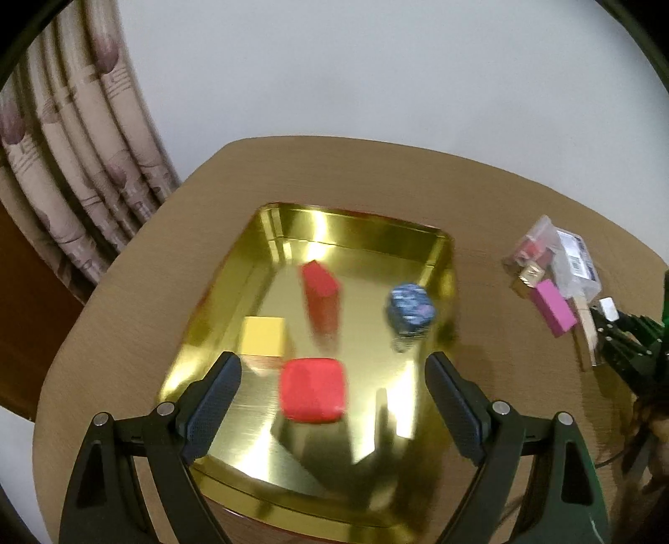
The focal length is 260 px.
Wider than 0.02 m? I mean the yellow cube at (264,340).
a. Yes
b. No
a. Yes

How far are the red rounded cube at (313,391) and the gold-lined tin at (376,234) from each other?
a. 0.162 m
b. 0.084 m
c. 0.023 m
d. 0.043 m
a. 0.162 m

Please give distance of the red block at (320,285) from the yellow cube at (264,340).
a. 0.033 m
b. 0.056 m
b. 0.056 m

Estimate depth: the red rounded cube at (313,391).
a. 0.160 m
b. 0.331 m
a. 0.160 m

